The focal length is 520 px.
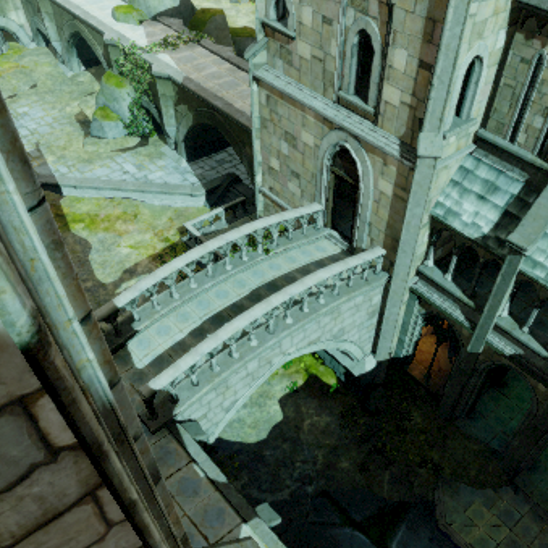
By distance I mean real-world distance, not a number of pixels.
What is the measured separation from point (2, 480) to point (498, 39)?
15.8 metres

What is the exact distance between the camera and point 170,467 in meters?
13.0

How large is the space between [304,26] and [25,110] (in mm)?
26593

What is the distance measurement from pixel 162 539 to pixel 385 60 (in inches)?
563

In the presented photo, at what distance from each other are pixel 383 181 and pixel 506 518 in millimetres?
12999

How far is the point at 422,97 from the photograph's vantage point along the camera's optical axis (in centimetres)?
1413

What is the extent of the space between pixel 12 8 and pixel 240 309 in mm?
37021

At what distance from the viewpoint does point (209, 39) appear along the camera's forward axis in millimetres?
31994

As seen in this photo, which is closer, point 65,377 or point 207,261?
point 65,377

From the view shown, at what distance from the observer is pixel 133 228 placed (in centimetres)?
2977

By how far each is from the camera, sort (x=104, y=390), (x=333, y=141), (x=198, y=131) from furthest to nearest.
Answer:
(x=198, y=131)
(x=333, y=141)
(x=104, y=390)

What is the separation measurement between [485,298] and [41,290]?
1749 centimetres

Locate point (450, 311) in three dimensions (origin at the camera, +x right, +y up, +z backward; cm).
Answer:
(631, -137, -1794)

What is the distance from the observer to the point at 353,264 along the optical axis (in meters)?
16.2

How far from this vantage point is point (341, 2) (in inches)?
594

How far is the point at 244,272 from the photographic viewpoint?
1775cm

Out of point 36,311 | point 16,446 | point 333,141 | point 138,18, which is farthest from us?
point 138,18

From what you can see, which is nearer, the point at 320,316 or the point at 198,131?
the point at 320,316

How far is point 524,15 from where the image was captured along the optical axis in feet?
44.6

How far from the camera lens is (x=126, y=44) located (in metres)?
31.9

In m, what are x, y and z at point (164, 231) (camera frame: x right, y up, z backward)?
(-5.84, 2.06, -29.48)

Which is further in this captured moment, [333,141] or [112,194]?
[112,194]

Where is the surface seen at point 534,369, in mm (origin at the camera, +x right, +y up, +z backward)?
(8532, -3124, -15928)
